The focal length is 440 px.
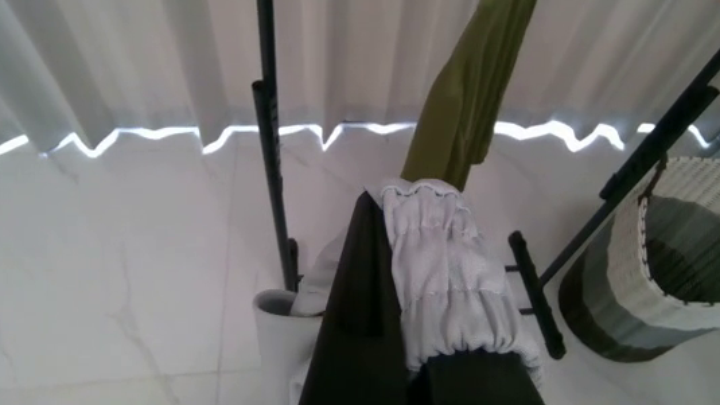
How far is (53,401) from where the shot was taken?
0.99 m

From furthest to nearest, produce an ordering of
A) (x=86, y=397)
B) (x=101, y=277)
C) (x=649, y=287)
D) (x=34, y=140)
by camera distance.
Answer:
(x=34, y=140) > (x=101, y=277) > (x=86, y=397) > (x=649, y=287)

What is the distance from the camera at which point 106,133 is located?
1.44m

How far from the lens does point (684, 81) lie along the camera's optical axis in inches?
58.92

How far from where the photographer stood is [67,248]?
4.007ft

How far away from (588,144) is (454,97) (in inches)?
57.32

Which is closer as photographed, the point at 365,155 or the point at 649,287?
the point at 649,287

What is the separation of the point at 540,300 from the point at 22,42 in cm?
157.3

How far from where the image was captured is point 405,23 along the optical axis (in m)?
1.25

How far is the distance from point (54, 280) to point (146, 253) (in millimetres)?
238

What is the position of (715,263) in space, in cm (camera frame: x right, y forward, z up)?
(91.3, 112.1, -15.6)

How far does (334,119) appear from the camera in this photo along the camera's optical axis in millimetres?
1518

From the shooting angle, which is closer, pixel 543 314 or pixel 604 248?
pixel 604 248

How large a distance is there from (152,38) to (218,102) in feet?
0.88

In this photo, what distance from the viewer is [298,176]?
1455 mm

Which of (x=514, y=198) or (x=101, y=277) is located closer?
(x=101, y=277)

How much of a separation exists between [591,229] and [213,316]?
96.2 cm

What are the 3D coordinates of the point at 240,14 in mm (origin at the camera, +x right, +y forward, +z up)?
(-321, 1182, 507)

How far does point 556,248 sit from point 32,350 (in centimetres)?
148.2

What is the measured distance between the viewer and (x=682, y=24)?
1.32 metres

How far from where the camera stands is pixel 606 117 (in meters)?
1.63

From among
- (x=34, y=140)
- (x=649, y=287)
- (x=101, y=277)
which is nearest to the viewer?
(x=649, y=287)

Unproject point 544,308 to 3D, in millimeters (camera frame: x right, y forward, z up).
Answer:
(518, 1226, -299)
